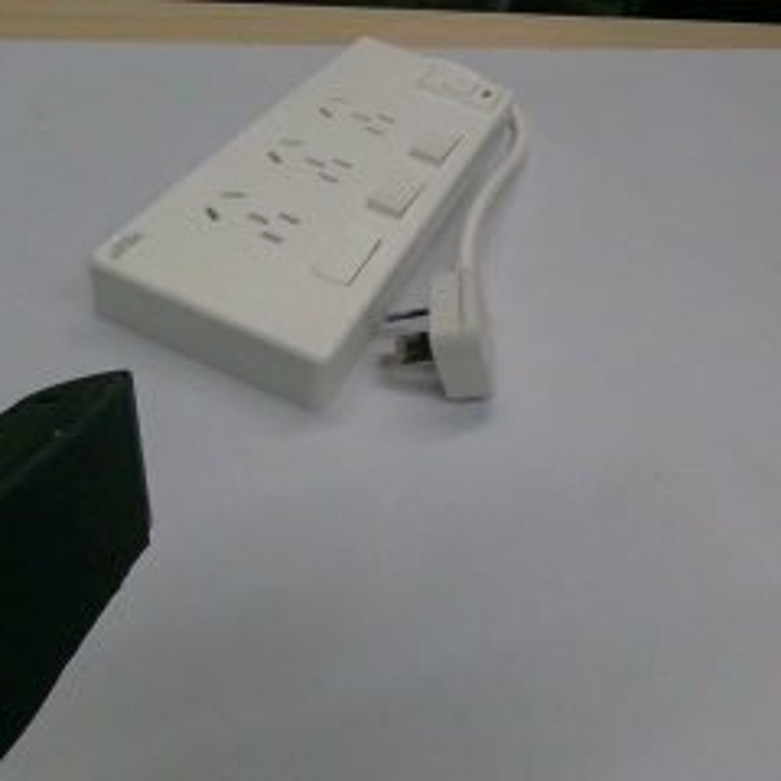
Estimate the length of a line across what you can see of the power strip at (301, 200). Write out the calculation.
Actual span ≈ 9.0 cm
Opposite edges: (221, 148), (412, 271)
Span in pixels = √((412 − 221)² + (271 − 148)²) = 227 px
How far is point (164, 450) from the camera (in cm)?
21.1
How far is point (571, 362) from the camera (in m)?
0.27
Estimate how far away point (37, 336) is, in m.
0.23
